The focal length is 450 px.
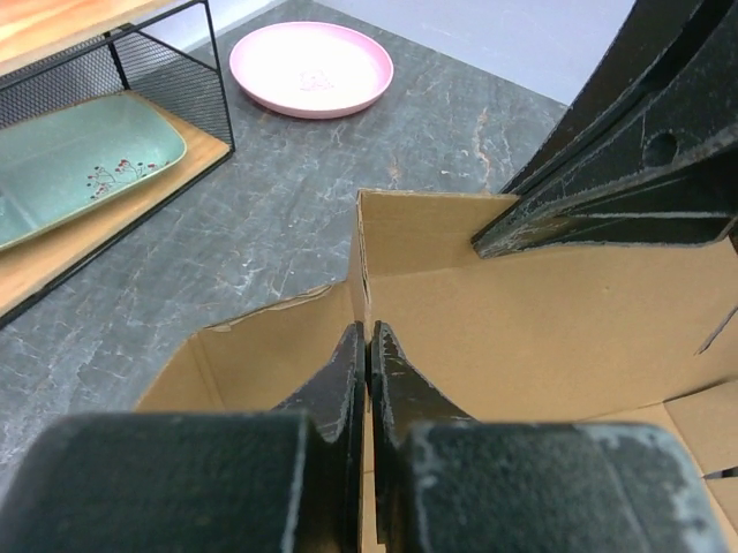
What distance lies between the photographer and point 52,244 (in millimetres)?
372

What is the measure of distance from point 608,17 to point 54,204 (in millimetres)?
638

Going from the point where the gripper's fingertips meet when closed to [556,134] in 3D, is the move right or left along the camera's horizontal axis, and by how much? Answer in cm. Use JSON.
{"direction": "right", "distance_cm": 5.6}

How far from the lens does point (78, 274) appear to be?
37.7cm

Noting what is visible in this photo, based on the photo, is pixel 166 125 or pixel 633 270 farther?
pixel 166 125

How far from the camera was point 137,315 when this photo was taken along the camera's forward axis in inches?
14.26

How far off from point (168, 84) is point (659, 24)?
0.471m

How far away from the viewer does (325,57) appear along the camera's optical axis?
59.6 centimetres

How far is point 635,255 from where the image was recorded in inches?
8.42

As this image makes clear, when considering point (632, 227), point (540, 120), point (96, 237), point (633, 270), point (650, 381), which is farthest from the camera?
point (540, 120)

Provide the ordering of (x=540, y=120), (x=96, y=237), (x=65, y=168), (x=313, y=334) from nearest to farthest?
1. (x=313, y=334)
2. (x=96, y=237)
3. (x=65, y=168)
4. (x=540, y=120)

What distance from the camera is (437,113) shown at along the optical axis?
1.856 feet

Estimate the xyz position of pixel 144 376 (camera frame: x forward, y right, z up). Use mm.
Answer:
(334, -172, -73)

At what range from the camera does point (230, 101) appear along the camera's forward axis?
53.5 centimetres

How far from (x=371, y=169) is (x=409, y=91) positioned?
0.166 m

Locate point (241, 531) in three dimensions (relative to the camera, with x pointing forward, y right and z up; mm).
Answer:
(30, -9, -17)

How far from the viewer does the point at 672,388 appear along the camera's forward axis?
33.2 centimetres

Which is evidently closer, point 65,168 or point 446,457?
point 446,457

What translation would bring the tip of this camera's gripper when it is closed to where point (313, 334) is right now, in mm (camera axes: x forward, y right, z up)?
(44, -25, -6)

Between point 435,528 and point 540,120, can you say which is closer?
point 435,528

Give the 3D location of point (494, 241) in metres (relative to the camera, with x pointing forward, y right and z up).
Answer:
(0.164, 0.043, 0.013)

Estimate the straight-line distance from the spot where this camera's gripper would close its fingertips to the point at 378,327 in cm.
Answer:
0.5

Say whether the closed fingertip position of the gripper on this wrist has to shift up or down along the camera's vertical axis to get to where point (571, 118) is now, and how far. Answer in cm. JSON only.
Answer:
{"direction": "up", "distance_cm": 6.5}

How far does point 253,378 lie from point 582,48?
1.999ft

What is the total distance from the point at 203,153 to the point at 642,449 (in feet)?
1.597

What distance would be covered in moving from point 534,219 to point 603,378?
185 mm

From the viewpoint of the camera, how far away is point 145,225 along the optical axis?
41.5 cm
